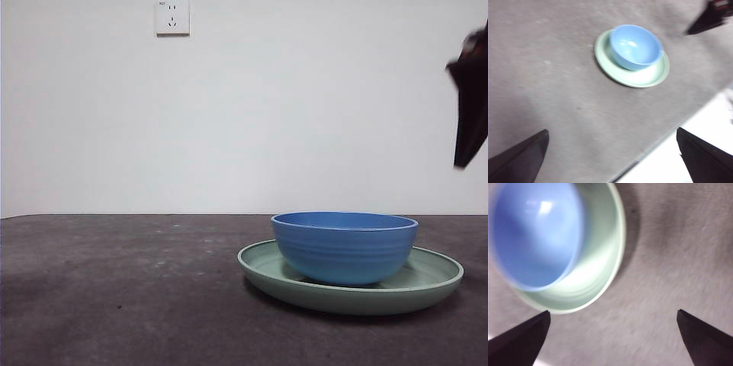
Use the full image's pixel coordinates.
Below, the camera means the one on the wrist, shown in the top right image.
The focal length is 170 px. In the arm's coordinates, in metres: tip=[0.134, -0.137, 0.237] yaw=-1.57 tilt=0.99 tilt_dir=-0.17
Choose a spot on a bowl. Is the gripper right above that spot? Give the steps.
Bowl: pixel (635, 46)
Where the gripper would land: (582, 181)
Gap right in the image ≈ 0.109 m
Gap up in the image ≈ 0.338 m
Image right, in the arm's axes = (cos(yaw), sin(yaw)) = (cos(-1.57), sin(-1.57)) = (0.001, -1.000)
Image up, in the arm's axes = (-sin(yaw), cos(yaw)) = (1.000, 0.001)
Move = gap right · image right + gap up · image up = 0.109 · (0.001, -1.000) + 0.338 · (1.000, 0.001) = (0.338, -0.109) m
Target = tip + move = (0.134, -0.137) + (0.338, -0.109) = (0.472, -0.246) m
Distance to move = √(0.338² + (-0.109)²) = 0.355 m
Lined up (within 0.02 m)? 0.355 ≥ 0.02, so no
